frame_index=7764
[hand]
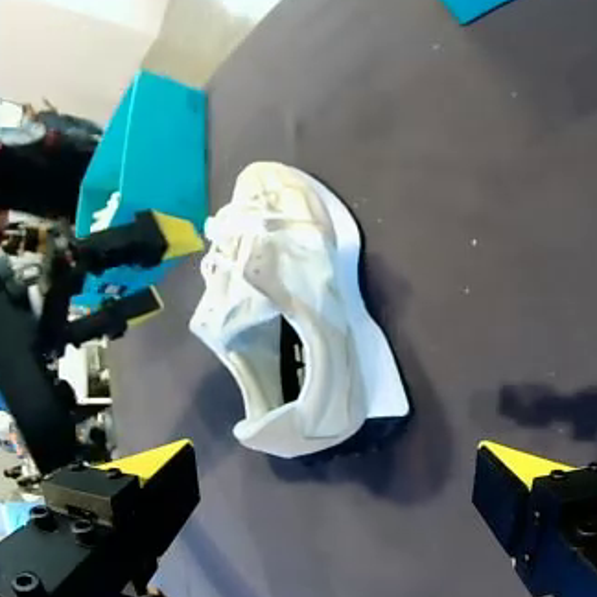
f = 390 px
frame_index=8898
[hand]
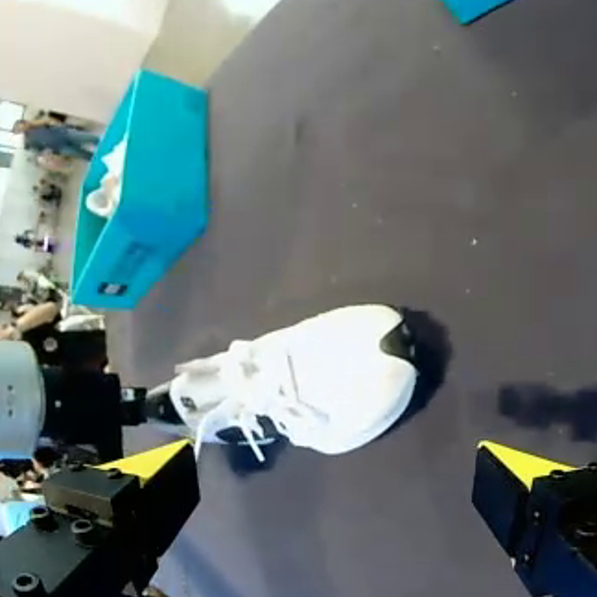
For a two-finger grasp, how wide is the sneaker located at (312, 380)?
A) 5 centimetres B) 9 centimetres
B)
